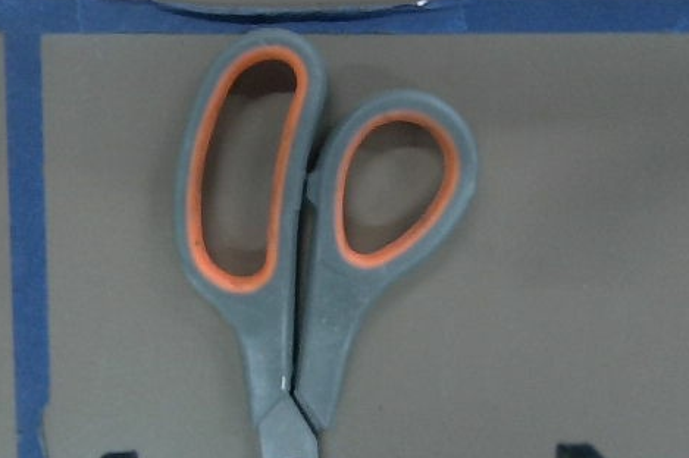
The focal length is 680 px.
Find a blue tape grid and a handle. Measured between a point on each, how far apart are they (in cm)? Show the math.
Blue tape grid: pixel (27, 15), depth ≈ 18.2 cm
Handle: pixel (254, 301), depth ≈ 18.1 cm
Gap across the image ≈ 9.8 cm
Depth gap = 18.2 - 18.1 = 0.1 cm
Distance = √(gap across the image² + depth gap²) = √(9.8² + 0.1²) = 9.8 cm
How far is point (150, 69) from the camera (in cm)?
18.4
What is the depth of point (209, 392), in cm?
19.4
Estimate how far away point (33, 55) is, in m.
0.183
